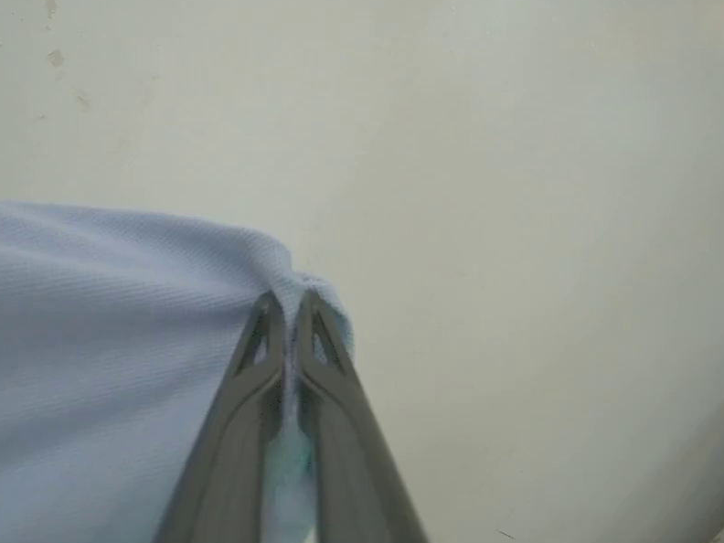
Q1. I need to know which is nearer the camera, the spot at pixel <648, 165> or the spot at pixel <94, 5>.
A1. the spot at pixel <94, 5>

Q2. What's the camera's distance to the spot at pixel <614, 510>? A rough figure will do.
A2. 0.68 m

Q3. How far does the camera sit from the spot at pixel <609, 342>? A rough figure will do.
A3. 0.62 m

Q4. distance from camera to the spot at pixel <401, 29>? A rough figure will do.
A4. 0.50 m

